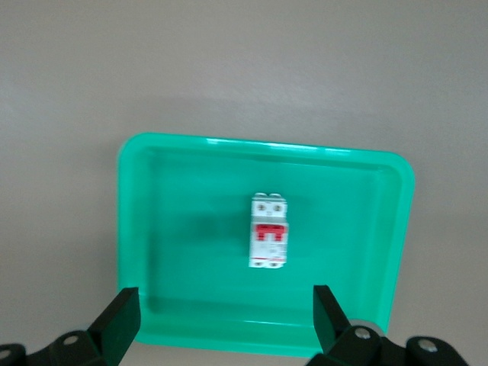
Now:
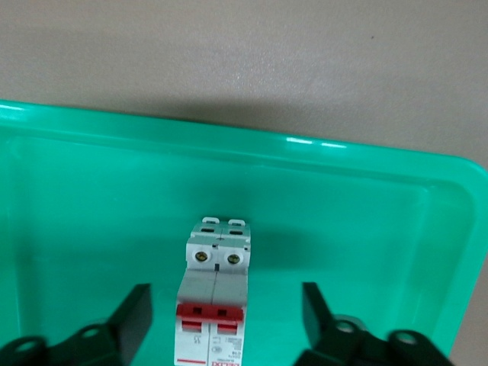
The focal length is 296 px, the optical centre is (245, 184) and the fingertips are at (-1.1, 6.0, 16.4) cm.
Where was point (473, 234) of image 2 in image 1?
[402, 193]
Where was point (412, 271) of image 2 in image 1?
[376, 219]
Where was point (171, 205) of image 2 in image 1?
[238, 186]
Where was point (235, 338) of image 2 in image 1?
[281, 244]
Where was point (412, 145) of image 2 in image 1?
[368, 147]
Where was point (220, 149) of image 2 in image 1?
[269, 153]
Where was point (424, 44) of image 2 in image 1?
[369, 96]
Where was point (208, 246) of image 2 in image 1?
[264, 202]
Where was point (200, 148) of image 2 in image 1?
[259, 152]
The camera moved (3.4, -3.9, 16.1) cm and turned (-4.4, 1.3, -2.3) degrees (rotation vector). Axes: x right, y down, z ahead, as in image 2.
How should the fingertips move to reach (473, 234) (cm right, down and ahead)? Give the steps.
Same point in image 1: (402, 193)
Lens distortion: small
With the camera's turn undone = (402, 193) rotated by (4.4, -1.3, 2.3) degrees = (393, 176)
Parallax in x = 393 - 473 = -80 px
Pixels from centre = 393 - 245 = 148 px
Depth = (focal length * move right - pixels from centre * move ahead) / parallax = (296 * 3.4 - 148 * 16.1) / (-80) = (1006.4 - 2382.8) / (-80) = -1376.4 / (-80) = 17.2 cm
Right of the camera = (x - centre x) * depth / focal length = (473 - 245) * 17.2 / 296 = 13.2 cm
Down from the camera = (y - centre y) * depth / focal length = (234 - 184) * 17.2 / 296 = 2.9 cm
From the fingertips = (right, down, depth) - fingertips = (13.2, 2.9, 17.2) - (-1.1, 6.0, 16.4) = (14.3, -3.1, 0.8) cm
Would closing now pinch that exact spot? no
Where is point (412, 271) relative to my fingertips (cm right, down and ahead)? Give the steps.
Same point in image 1: (376, 219)
Lens distortion: small
With the camera's turn undone = (376, 219) rotated by (4.4, -1.3, 2.3) degrees = (366, 201)
Parallax in y = 201 - 271 = -70 px
Pixels from centre = 201 - 184 = 17 px
Depth = (focal length * move down - pixels from centre * move ahead) / parallax = (296 * (-3.9) - 17 * 16.1) / (-70) = (-1154.4 - 273.7) / (-70) = -1428.1 / (-70) = 20.4 cm
Right of the camera: about 11.7 cm
Down from the camera: about 6.1 cm
From the fingertips = (right, down, depth) - fingertips = (11.7, 6.1, 20.4) - (-1.1, 6.0, 16.4) = (12.8, 0.1, 4.0) cm
Would closing now pinch that exact spot? no
